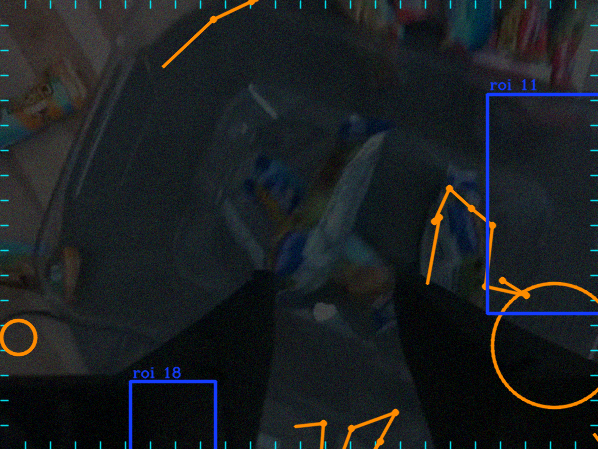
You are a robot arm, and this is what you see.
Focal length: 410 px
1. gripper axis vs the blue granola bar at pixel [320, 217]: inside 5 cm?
yep
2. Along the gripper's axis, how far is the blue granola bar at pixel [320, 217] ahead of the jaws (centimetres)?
12.3
